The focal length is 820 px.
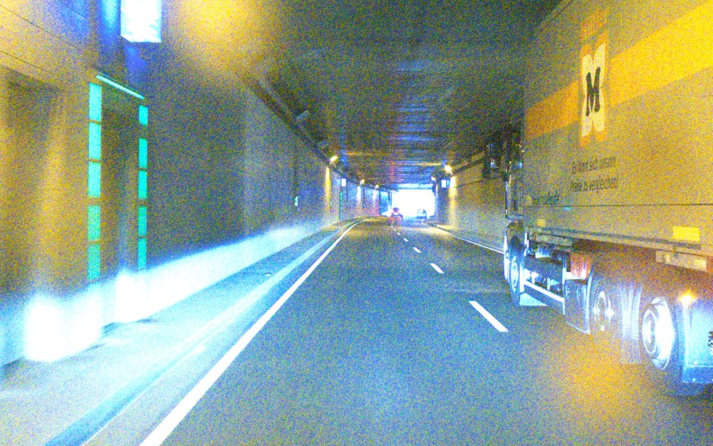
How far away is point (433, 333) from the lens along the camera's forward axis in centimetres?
991

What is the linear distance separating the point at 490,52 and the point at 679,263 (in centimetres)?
1139

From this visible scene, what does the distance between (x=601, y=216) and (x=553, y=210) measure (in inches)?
90.0

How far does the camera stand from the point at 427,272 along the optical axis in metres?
19.2

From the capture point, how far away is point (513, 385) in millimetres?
7063

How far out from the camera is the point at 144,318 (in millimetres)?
9408

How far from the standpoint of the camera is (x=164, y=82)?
1002 centimetres

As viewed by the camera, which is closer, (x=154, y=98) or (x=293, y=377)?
(x=293, y=377)

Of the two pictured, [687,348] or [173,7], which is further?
[173,7]

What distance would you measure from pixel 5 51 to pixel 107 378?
245cm

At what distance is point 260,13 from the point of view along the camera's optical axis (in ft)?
45.7

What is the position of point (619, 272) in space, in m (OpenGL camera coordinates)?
(2.54, -0.45, -7.80)

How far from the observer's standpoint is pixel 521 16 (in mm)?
13932

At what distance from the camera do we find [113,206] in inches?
324

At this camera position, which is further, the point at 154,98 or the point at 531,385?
the point at 154,98

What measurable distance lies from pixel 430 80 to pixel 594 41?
1269 centimetres

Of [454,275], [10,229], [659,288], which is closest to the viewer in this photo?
[10,229]

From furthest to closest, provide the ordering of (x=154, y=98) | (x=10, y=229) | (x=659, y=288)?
(x=154, y=98) > (x=659, y=288) > (x=10, y=229)

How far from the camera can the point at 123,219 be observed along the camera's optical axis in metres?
8.38

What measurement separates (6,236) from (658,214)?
501 centimetres

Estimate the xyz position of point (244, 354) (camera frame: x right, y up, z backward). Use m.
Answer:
(-1.15, -1.29, -8.46)

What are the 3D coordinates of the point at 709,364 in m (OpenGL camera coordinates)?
(2.70, -1.03, -6.17)

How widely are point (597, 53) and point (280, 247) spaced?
52.7ft
